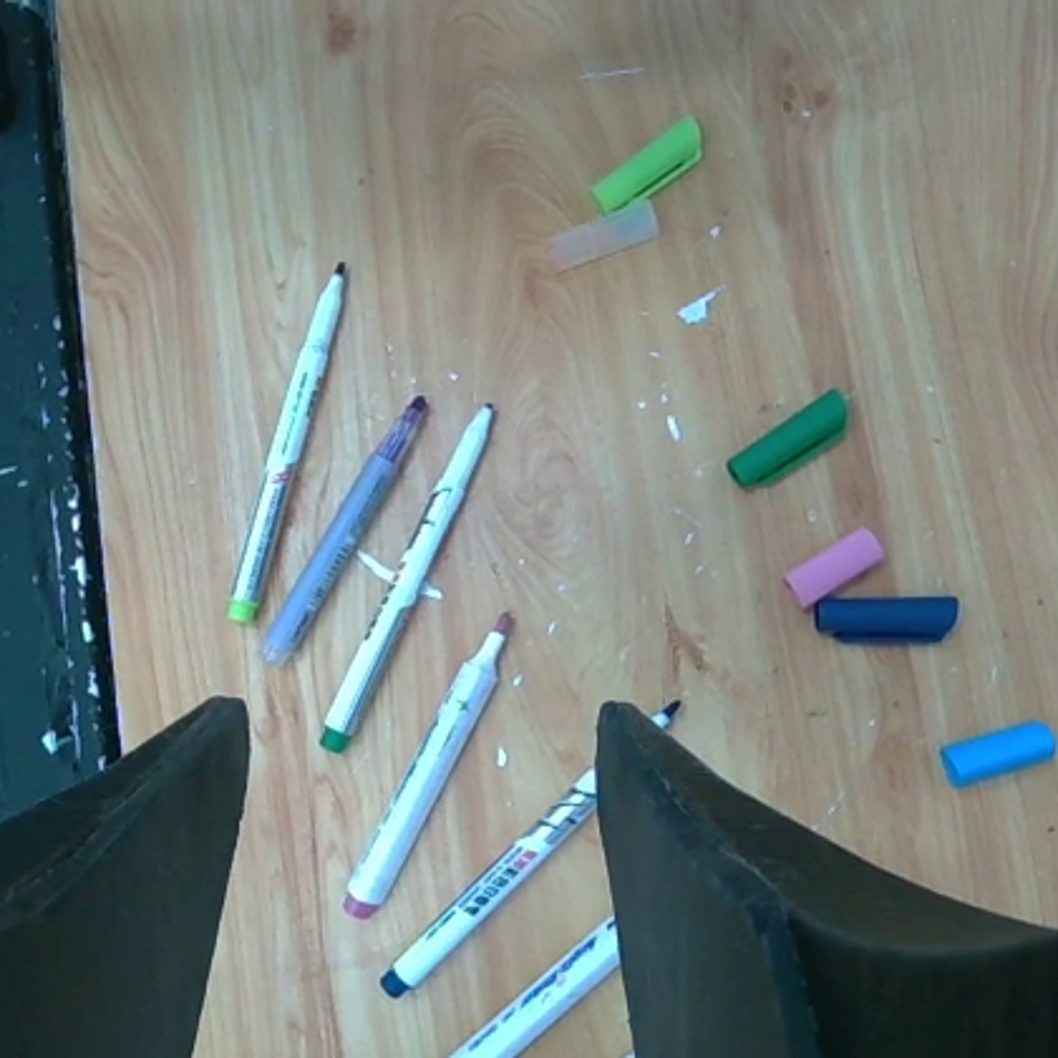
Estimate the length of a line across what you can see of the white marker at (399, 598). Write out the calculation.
Real span ≈ 12.9 cm
Opposite edges: (328, 749), (490, 407)
Span in pixels = √((490 − 328)² + (749 − 407)²) = 378 px
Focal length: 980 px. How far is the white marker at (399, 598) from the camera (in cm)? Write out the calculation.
Depth = focal length × real span ÷ span in pixels = 980 × 12.9 ÷ 378 = 33.4 cm
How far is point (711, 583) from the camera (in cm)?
32.5
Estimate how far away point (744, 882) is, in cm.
8.1
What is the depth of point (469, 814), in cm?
33.1
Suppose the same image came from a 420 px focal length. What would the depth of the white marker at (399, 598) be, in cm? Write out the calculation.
Depth = focal length × real span ÷ span in pixels = 420 × 12.9 ÷ 378 = 14.3 cm
